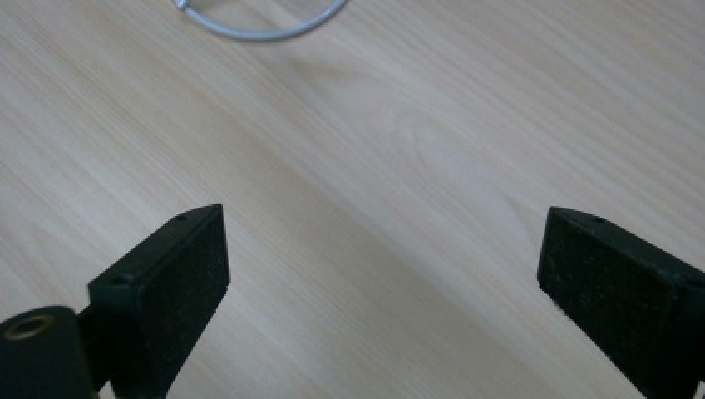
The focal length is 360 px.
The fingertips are 9.7 centimetres off the table.
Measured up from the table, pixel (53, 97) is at 0.0 centimetres.
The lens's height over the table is 20.8 centimetres.
